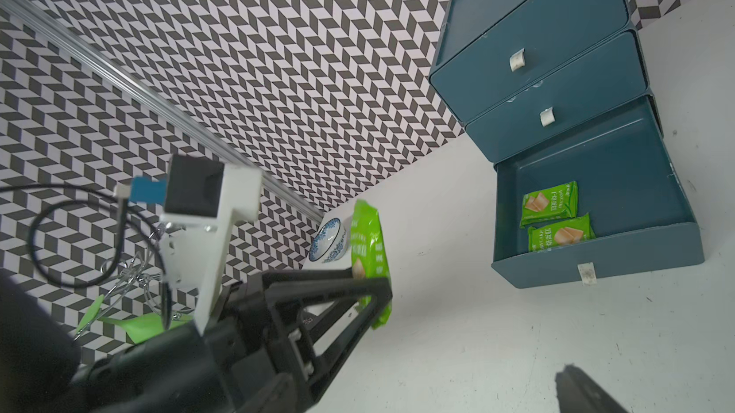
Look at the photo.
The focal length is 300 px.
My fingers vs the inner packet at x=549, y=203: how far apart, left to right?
Right: 0.182 m.

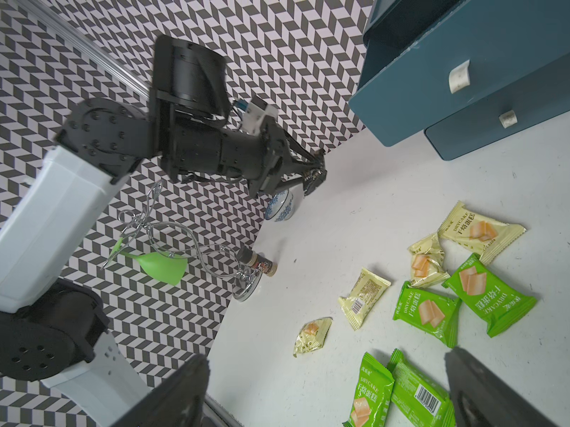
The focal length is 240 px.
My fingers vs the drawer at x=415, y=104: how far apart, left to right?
Right: 0.093 m.

